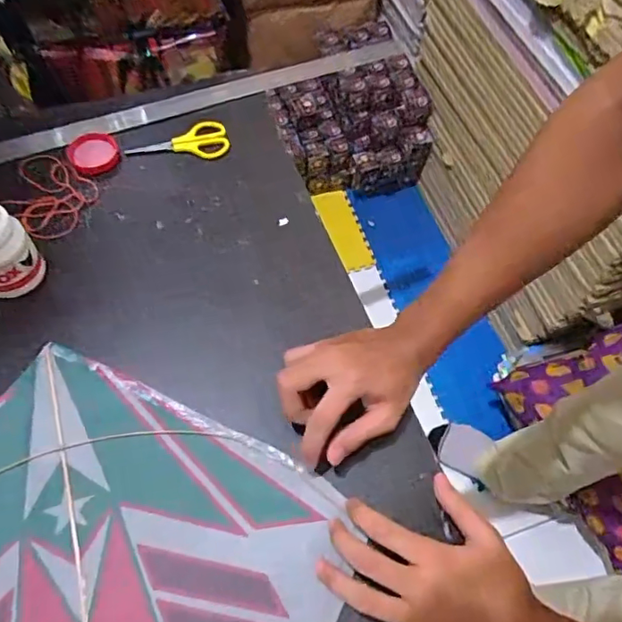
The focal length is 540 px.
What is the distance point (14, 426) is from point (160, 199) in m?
0.269

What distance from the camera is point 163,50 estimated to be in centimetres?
124.5

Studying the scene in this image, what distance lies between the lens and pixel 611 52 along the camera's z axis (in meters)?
0.819

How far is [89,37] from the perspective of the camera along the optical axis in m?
1.220

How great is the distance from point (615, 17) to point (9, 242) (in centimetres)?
85.5

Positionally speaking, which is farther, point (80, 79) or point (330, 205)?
point (330, 205)

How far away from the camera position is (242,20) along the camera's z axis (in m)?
1.285

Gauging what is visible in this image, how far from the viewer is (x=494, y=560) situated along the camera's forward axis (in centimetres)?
39.4

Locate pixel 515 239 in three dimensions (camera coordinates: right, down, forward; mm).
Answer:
(160, -56, 423)

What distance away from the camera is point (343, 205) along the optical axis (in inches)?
59.49

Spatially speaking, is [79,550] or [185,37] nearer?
[79,550]

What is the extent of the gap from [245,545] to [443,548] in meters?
0.152

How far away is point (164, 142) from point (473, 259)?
14.89 inches

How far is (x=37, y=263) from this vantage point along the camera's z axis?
20.09 inches

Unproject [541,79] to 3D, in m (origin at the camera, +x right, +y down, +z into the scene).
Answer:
(0.431, -0.435, 1.012)

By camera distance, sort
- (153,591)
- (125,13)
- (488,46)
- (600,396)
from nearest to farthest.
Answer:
(153,591)
(600,396)
(488,46)
(125,13)

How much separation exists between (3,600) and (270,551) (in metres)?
0.198

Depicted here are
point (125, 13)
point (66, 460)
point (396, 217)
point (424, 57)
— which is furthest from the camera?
point (396, 217)

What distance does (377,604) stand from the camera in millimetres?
388

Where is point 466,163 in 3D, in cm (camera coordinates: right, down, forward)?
(35.9, -34.2, 124.9)

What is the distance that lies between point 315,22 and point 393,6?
21.0cm

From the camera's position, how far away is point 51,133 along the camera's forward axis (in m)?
0.626
